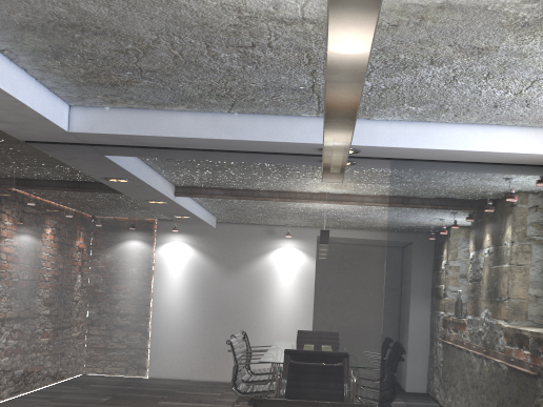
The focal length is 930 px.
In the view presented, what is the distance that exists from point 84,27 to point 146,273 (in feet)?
6.77

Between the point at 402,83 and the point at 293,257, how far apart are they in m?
1.50

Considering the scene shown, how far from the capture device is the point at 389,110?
4555 millimetres

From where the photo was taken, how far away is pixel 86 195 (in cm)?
525

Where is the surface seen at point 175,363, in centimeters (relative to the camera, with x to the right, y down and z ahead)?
(-53, 89, 513)

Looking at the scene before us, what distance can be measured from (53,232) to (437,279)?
7.05ft

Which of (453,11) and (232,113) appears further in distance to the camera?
(232,113)

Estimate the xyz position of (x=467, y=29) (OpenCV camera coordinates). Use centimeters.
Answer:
(66, -58, 315)

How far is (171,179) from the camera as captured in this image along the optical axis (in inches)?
206

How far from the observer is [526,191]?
5.10 meters

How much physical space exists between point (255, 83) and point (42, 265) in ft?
6.05

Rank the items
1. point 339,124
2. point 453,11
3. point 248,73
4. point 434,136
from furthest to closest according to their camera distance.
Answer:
point 434,136 > point 248,73 > point 453,11 > point 339,124

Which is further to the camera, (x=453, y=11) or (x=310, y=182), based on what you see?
(x=310, y=182)

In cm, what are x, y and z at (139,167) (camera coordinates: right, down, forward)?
(-74, -20, 525)

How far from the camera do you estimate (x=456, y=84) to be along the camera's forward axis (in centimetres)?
394

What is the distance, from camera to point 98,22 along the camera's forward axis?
10.9ft

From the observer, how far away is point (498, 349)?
16.5 feet

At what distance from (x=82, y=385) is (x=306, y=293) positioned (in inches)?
53.0

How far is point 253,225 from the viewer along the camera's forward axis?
5.19m

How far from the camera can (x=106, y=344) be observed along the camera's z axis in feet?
16.9

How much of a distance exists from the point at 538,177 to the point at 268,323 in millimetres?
1683

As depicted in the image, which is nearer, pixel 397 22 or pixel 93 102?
pixel 397 22

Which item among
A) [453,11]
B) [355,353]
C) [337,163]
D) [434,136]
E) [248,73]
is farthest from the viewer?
[355,353]
